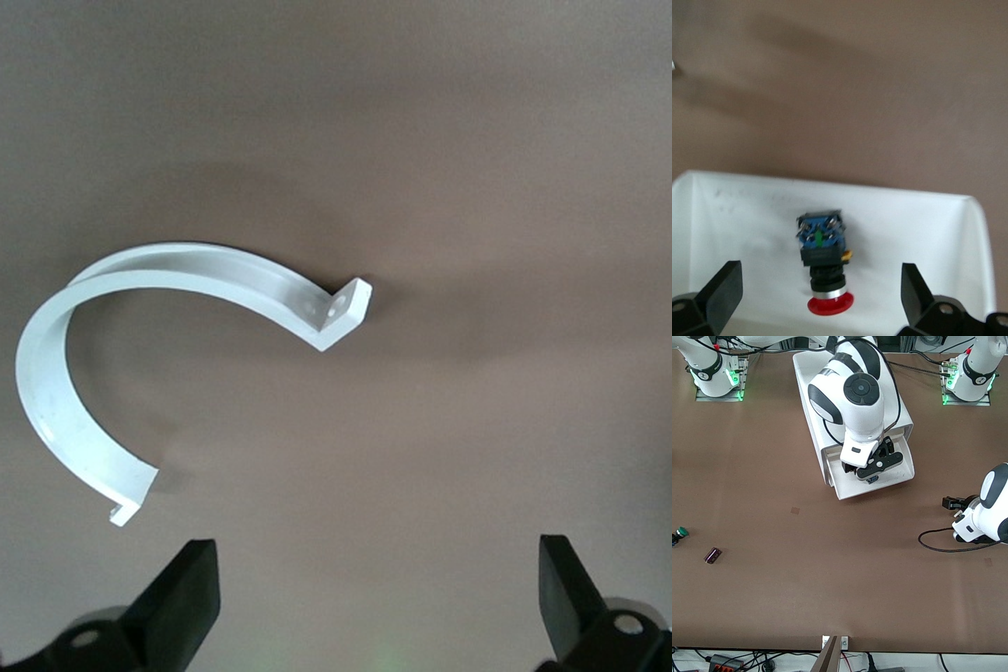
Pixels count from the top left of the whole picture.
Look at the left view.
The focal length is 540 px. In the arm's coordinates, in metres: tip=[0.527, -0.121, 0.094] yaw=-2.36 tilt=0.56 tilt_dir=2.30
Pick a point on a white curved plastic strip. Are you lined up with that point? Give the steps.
White curved plastic strip: at (64, 364)
Spot straight below the gripper: (397, 344)
Offset right in the picture ≈ -0.159 m
Offset up in the picture ≈ -0.010 m
Picture right, in the arm's axes = (cos(yaw), sin(yaw)) = (cos(-2.36), sin(-2.36)) = (-0.710, -0.704)
Picture up, in the arm's axes = (-sin(yaw), cos(yaw)) = (0.704, -0.710)
Move = offset right × picture right + offset up × picture up = -0.159 × (-0.710, -0.704) + (-0.010) × (0.704, -0.710) = (0.106, 0.119) m
New position = tip + move = (0.527, -0.121) + (0.106, 0.119) = (0.633, -0.002) m
Length of the move = √(0.106² + 0.119²) = 0.159 m
Lined up (within 0.02 m)? 0.159 ≥ 0.02, so no
